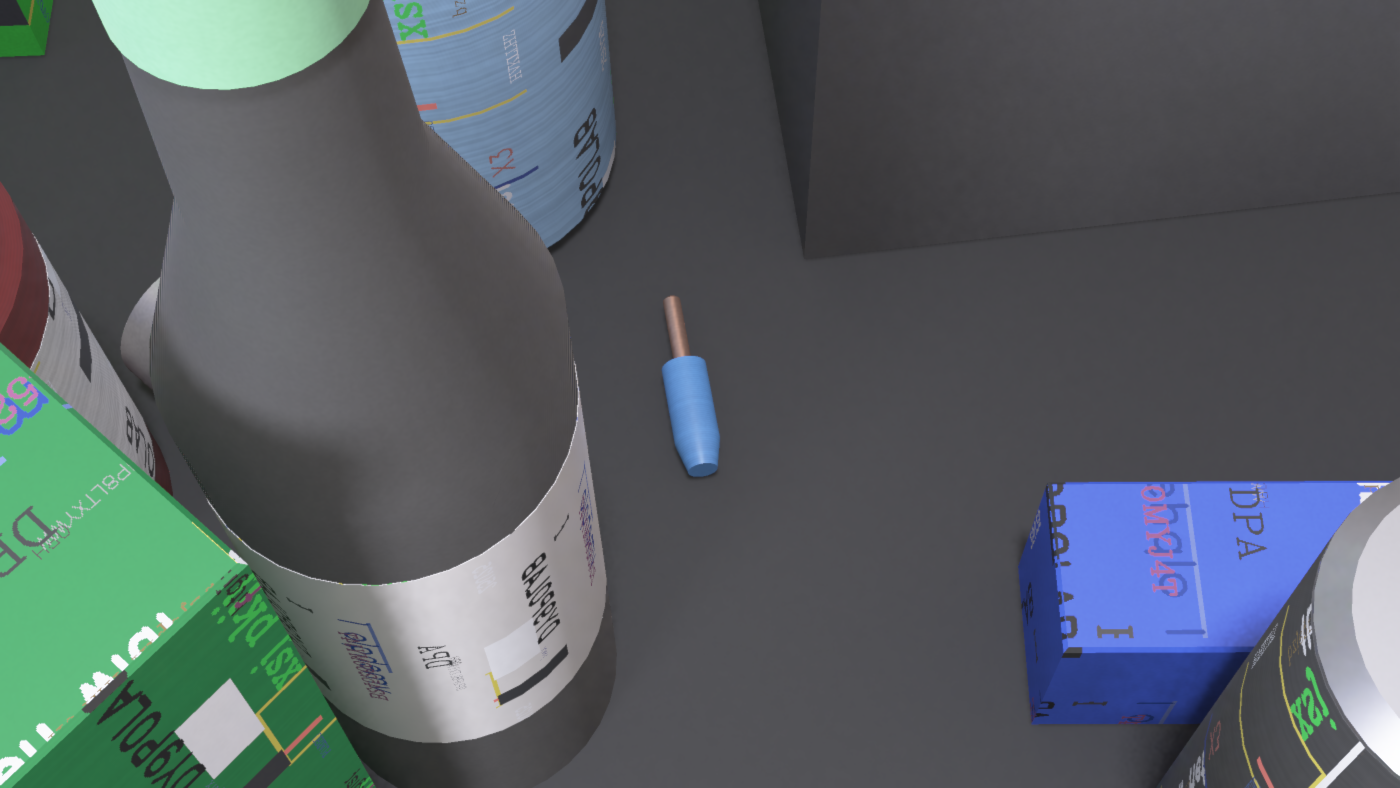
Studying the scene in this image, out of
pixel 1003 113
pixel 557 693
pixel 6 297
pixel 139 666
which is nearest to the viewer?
pixel 139 666

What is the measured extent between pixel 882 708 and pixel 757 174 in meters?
0.135

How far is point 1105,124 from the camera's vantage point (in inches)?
15.91

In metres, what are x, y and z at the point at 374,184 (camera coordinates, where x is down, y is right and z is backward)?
(-0.025, -0.038, -0.221)

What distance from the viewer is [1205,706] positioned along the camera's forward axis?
37.4cm

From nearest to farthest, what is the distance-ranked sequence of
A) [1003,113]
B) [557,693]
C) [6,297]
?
[6,297]
[557,693]
[1003,113]

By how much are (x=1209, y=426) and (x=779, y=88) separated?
127 mm

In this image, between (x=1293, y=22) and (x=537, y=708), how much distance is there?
203mm

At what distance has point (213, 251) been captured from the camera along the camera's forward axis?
0.749 feet

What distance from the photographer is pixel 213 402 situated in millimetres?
248

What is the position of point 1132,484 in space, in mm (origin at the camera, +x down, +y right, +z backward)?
(17, 83, -362)

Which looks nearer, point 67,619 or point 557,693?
point 67,619

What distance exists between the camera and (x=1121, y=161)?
0.418m

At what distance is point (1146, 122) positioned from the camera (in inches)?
15.96

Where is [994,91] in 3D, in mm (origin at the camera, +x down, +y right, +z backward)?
(-62, 61, -389)

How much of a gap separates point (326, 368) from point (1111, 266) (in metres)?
0.245

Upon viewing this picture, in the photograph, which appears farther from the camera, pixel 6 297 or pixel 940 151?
pixel 940 151

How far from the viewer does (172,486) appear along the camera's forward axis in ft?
1.353

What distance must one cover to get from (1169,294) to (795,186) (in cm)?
8.9

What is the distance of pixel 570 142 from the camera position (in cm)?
40.9

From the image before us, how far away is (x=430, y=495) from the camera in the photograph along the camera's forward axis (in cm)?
25.7

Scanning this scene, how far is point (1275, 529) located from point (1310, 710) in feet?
0.334
